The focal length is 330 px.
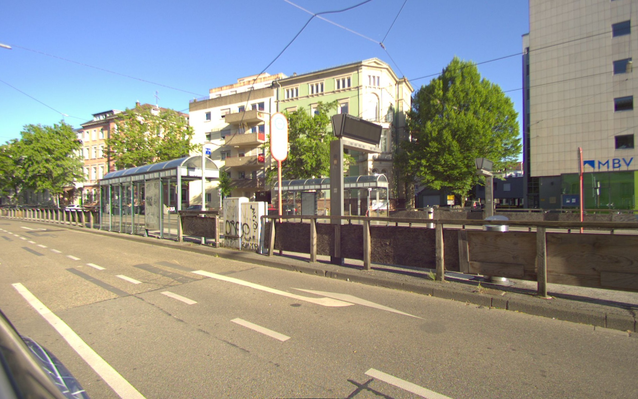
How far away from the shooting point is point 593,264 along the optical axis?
14.0ft

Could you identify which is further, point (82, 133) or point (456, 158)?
point (82, 133)

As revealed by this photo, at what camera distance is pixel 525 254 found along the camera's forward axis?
4742 mm

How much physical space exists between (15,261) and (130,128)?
40.9 m

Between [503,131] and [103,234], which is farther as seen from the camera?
[503,131]

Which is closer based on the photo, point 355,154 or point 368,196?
point 368,196

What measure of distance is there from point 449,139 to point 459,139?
2.86 meters

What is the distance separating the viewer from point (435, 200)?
164ft

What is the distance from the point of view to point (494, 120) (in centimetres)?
2838

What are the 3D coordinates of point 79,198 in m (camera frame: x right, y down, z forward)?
(-43.86, -0.02, 61.95)

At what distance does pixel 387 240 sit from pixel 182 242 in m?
7.95

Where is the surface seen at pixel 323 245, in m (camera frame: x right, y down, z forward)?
(0.21, 1.00, 7.29)

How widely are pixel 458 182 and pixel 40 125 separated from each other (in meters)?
63.5

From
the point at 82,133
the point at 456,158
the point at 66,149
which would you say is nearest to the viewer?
the point at 456,158

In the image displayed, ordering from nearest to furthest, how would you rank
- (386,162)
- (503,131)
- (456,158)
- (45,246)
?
(45,246)
(456,158)
(503,131)
(386,162)

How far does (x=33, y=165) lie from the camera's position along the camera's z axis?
5331 cm

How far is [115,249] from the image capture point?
1118cm

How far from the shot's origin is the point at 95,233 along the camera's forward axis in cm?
1581

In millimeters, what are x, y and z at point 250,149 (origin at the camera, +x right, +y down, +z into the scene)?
(-8224, -6053, 42593)

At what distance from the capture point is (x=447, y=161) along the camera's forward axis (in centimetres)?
2867

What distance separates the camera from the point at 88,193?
199 feet

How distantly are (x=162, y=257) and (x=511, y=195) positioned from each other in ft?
226

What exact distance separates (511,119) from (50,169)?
6352 cm
